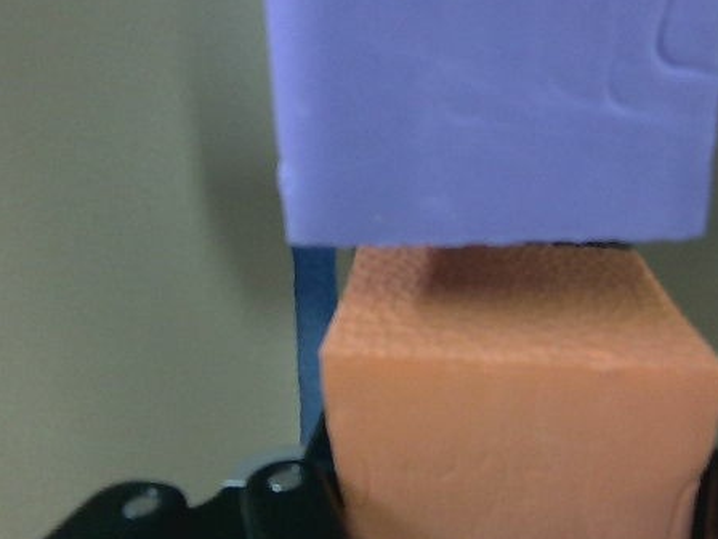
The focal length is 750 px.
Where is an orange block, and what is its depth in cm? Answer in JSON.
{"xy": [523, 395], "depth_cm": 10.6}
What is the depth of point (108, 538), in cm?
9.4
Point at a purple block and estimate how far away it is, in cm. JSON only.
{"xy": [499, 13], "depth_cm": 9.4}
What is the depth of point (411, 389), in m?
0.107
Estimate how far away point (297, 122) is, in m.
0.099
